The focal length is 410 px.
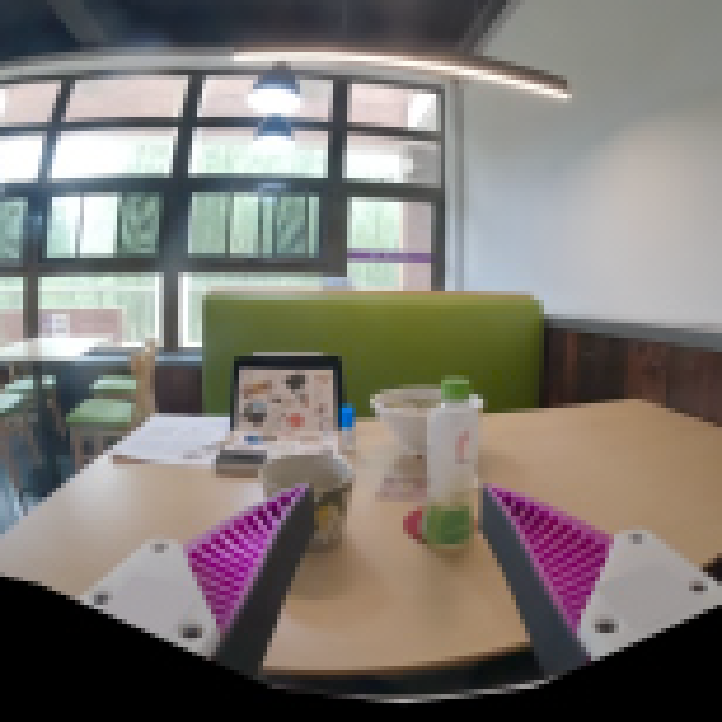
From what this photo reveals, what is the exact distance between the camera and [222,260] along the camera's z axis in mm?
3666

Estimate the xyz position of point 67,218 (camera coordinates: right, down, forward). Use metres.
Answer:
(-2.868, -1.275, 2.983)

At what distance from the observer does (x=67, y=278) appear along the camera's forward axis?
3.085m

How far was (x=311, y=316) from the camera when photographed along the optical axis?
5.183 ft

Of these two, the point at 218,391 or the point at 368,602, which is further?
the point at 218,391

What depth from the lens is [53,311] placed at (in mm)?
3057

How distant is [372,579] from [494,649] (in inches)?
5.64

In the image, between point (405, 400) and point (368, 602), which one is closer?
point (368, 602)

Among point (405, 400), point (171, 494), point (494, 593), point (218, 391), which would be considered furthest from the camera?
point (218, 391)

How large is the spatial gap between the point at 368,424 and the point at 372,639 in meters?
0.640

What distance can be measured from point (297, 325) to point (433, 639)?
1.386m

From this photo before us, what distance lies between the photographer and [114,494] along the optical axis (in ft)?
1.608

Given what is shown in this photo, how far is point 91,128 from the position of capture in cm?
291.1

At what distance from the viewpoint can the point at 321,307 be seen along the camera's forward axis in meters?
1.587

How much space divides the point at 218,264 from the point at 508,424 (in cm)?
343.2

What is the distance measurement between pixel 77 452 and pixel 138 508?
1.884 meters

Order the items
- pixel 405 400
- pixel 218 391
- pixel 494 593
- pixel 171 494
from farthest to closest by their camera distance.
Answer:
pixel 218 391, pixel 405 400, pixel 171 494, pixel 494 593

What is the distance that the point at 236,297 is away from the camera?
1.518 m

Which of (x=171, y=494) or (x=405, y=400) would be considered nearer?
(x=171, y=494)

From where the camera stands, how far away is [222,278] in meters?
3.689

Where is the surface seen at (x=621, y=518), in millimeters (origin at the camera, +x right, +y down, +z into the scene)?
(309, 200, 400)

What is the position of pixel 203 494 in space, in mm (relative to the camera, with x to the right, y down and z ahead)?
(-223, 189, 528)
